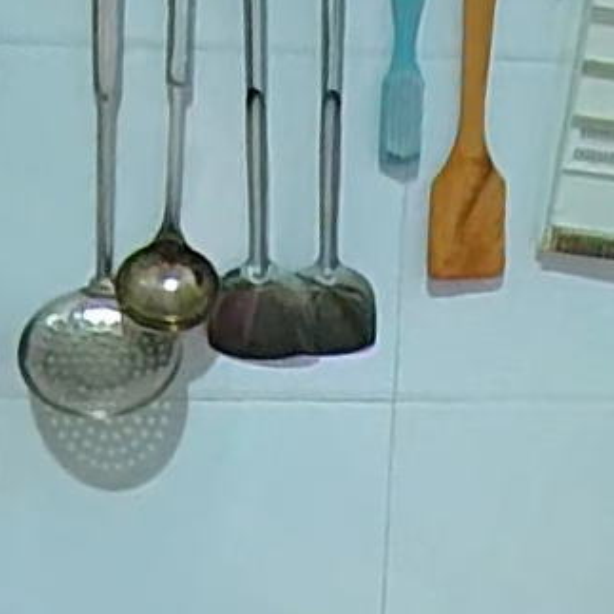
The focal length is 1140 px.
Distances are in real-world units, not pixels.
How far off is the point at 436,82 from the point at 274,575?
0.46m

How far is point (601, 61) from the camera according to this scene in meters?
0.97

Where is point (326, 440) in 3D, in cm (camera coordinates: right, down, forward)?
(1.7, 12.0, 101.7)

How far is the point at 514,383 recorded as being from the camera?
1.03 metres

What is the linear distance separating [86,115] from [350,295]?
264mm

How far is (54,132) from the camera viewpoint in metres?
0.93

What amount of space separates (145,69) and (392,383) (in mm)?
340

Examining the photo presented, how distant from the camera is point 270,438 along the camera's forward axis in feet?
3.30

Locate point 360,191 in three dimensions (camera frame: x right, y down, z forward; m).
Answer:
(0.044, -0.096, 0.966)

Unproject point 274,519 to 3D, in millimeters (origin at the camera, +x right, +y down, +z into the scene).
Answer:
(-29, 194, 1026)

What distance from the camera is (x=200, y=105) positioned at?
0.94 meters

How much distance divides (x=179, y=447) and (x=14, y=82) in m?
0.34

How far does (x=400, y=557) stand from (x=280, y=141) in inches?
15.99

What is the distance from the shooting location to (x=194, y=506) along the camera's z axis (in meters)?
1.01

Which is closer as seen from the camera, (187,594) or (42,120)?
(42,120)

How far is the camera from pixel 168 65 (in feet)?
3.05

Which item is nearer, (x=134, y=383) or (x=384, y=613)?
(x=134, y=383)

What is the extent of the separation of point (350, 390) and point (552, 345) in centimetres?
18.4

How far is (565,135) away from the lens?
0.98 meters

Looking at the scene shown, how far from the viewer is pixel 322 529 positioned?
1035 mm

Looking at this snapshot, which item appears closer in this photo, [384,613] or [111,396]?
[111,396]
